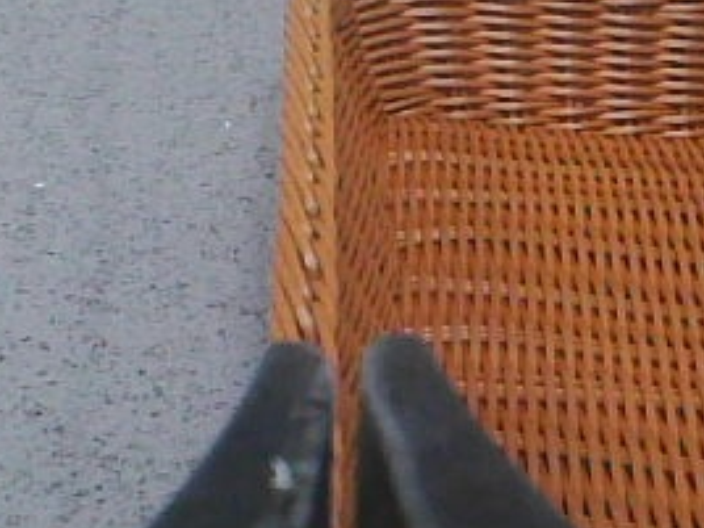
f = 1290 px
> Depth of the point at <24, 135> minus depth of the point at <700, 366>?
Around 7.0 centimeters deeper.
> How far does the point at <24, 474> lie from the point of view of this shot?
32.1 centimeters, roughly.
> As seen in the photo, which lies farther from the camera: the point at <103, 463> or the point at <434, 242>?
The point at <434, 242> is more distant.
> Could you estimate how far the point at <82, 72> is from the camera?
About 47.4 centimeters from the camera.
> Say the depth of the point at <161, 466>.
Depth: 32.8 centimeters.
> For the log: distance between the point at <700, 366> and the point at <82, 72>?
Approximately 24.5 centimeters.
> Kindly provide the distance between the point at <434, 242> and the point at <103, 463>.
It comes to 12.5 centimeters.
